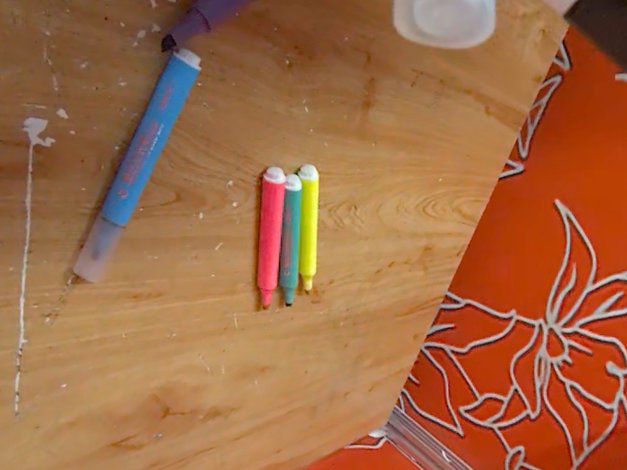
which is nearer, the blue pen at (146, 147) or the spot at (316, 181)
The blue pen at (146, 147)
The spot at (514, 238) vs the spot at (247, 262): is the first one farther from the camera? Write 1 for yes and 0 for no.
1
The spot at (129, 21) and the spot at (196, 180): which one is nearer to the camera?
The spot at (129, 21)
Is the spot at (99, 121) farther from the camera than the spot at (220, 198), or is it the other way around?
The spot at (220, 198)
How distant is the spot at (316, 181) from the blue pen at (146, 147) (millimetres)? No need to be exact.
147 mm
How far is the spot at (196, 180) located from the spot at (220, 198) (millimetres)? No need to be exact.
27 mm
